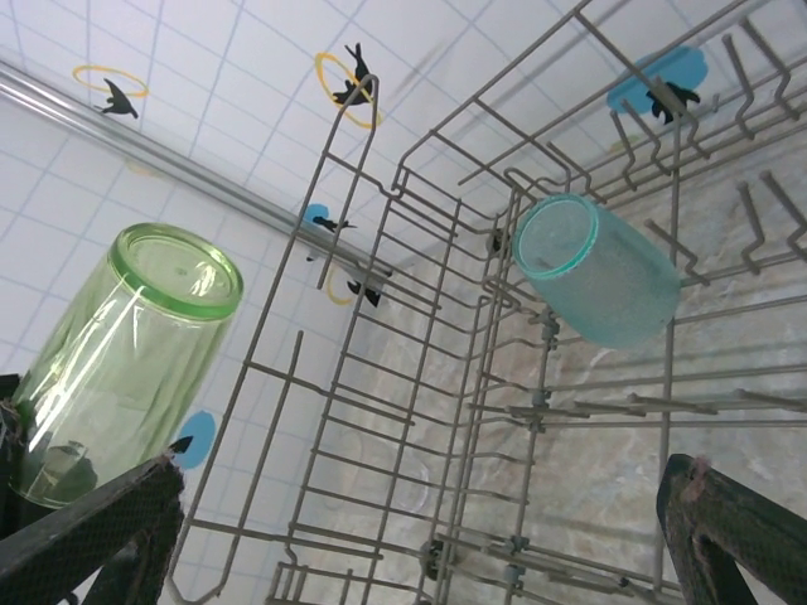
Want the green cup seen at (120, 353) farther from the image centre? Push it from which side, left or right?
Answer: right
If someone said the green cup seen at (120, 353) is to the right of the teal cup seen at (603, 272) in this photo, would they be right?
Answer: no
Of the left or right border of the picture, which does the teal cup seen at (603, 272) sit away from?
Answer: left
